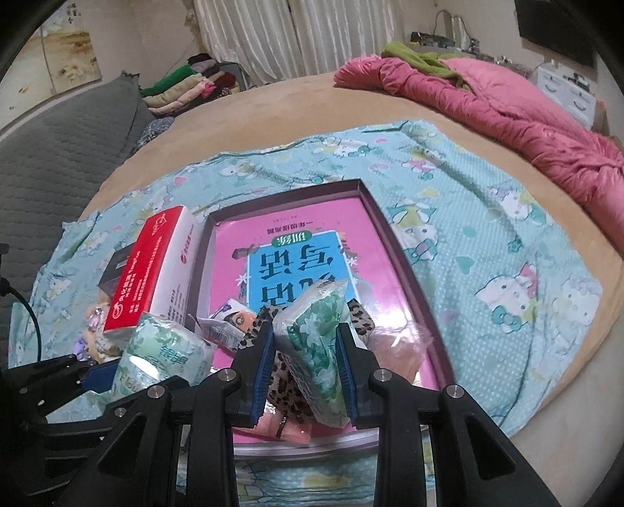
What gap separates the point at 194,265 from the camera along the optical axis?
264 mm

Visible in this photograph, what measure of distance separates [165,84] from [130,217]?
1591mm

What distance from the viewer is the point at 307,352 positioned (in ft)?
0.36

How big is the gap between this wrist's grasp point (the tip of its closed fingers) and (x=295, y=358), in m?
0.02

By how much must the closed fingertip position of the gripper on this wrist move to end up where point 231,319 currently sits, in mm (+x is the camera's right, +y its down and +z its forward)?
(-70, 12, 80)

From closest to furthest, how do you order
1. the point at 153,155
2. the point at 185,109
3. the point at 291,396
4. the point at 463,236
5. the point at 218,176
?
the point at 291,396, the point at 463,236, the point at 218,176, the point at 153,155, the point at 185,109

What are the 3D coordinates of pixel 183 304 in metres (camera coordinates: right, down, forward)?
(-0.128, 0.039, 0.224)

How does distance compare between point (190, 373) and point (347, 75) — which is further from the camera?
point (347, 75)

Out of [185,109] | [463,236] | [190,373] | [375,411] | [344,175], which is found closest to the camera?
[375,411]

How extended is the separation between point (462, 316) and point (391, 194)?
208mm

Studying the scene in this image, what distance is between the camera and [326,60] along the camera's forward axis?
1.93 metres

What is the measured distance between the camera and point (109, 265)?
27.7cm

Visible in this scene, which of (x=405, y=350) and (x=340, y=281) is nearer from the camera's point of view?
(x=340, y=281)

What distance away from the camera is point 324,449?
0.15 m

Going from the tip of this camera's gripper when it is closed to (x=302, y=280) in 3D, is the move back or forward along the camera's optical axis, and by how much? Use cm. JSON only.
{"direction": "forward", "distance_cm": 12.9}

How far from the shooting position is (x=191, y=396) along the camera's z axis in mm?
69

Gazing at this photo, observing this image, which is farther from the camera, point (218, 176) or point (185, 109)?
point (185, 109)

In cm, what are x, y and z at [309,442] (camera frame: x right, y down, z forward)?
(0.2, 14.2, 15.8)

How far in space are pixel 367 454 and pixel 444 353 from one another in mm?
103

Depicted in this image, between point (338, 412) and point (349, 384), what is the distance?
0.06m

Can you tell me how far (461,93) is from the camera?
469mm

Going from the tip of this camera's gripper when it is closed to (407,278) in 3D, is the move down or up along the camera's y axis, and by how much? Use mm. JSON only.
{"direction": "up", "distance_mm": 25}

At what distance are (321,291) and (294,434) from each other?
0.12m

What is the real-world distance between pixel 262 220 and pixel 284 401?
0.24 metres

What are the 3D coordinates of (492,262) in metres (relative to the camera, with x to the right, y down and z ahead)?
(0.222, -0.006, 0.227)

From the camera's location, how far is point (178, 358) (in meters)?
0.12

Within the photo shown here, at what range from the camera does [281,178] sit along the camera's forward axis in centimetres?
41.2
